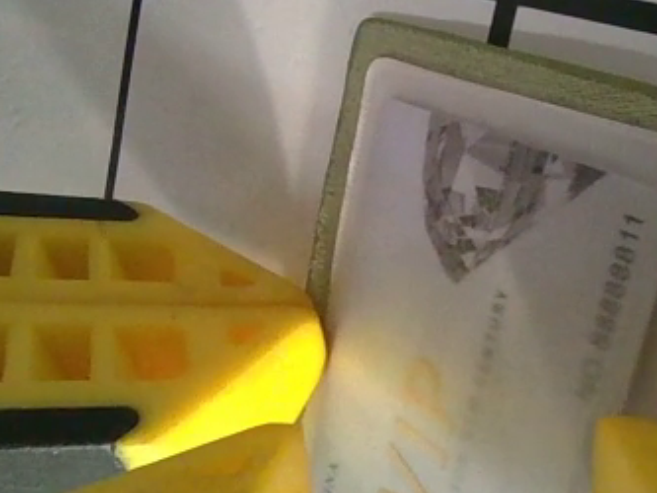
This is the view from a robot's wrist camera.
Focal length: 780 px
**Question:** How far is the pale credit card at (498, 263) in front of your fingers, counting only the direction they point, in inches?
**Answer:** 0.9 inches.

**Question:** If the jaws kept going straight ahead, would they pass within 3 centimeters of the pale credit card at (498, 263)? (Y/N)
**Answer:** Y.

